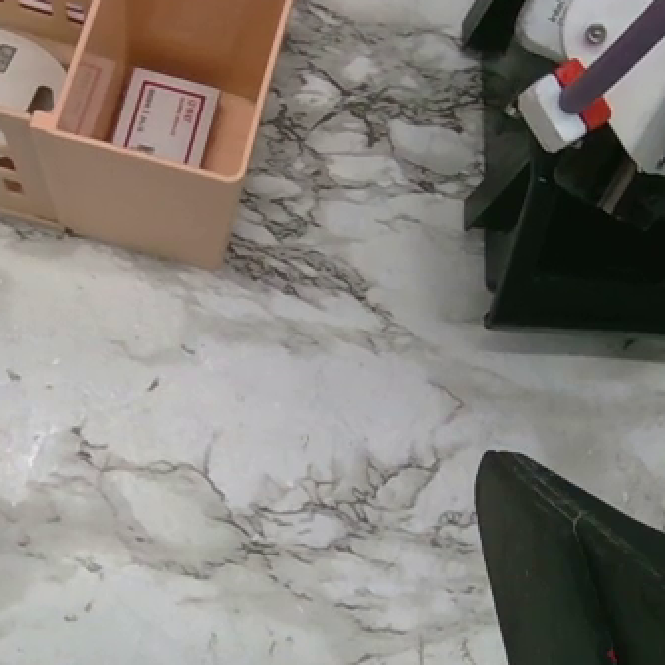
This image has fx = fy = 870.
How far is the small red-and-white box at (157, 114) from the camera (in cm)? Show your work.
Physical size ≈ 3.7 cm
Edge pixels: (123, 105), (210, 129)
Apparent size = √((210 − 123)² + (129 − 105)²) = 90 px
Distance from the camera = focal length × physical size / apparent size = 870 × 3.7 / 90 = 35.8 cm
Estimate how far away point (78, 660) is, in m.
0.322
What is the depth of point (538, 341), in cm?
37.3
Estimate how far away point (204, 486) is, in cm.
34.1
